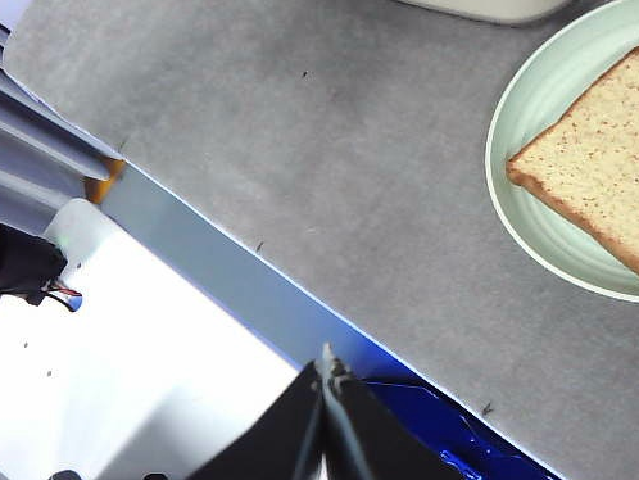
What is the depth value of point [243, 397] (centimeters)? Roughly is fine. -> Roughly 44cm.
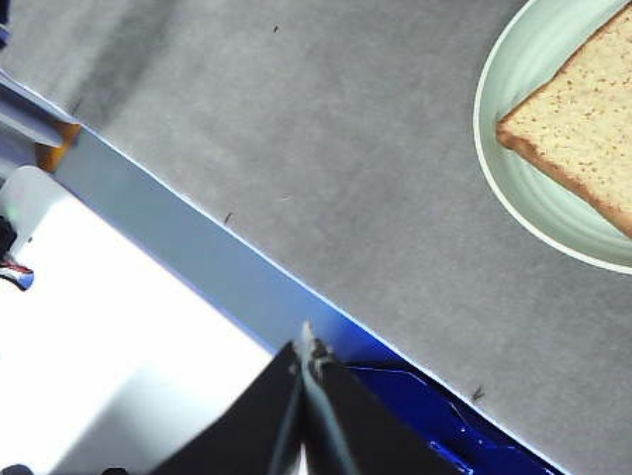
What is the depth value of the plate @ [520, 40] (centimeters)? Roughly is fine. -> Roughly 38cm.
